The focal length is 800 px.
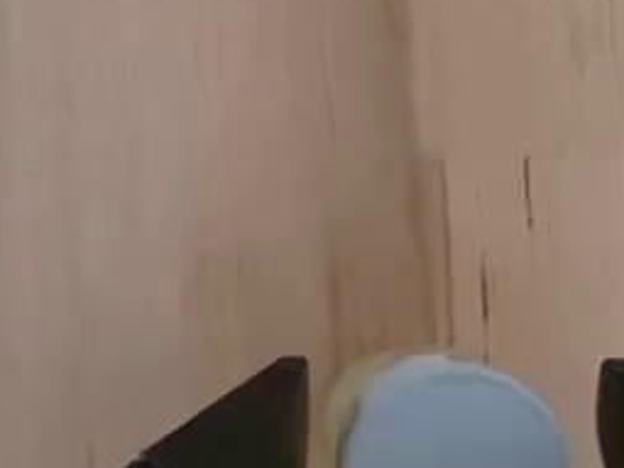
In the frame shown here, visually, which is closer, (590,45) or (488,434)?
(488,434)

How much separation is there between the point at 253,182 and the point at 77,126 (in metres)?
0.033

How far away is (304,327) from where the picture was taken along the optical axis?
14.8cm

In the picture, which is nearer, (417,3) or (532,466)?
(532,466)

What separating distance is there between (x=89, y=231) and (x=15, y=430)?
0.037 metres

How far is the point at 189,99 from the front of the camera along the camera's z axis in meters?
0.151

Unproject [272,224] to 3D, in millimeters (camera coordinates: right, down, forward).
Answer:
(-7, -2, 149)

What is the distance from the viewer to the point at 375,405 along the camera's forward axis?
3.35 inches

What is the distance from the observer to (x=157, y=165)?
5.87 inches

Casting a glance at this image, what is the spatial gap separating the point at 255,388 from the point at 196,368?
5.4 centimetres

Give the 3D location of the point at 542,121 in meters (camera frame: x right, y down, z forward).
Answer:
(0.046, -0.022, 0.153)

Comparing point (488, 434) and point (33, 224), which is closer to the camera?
point (488, 434)

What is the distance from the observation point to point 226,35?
0.152 meters

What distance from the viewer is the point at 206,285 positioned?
148 mm

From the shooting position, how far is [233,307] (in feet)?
0.484

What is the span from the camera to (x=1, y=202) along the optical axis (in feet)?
0.483

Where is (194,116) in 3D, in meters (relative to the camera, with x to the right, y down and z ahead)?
(-0.021, -0.022, 0.150)

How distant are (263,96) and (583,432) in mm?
89

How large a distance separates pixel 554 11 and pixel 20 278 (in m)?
0.113

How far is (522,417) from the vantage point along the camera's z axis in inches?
3.31

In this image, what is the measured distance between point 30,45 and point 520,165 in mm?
94
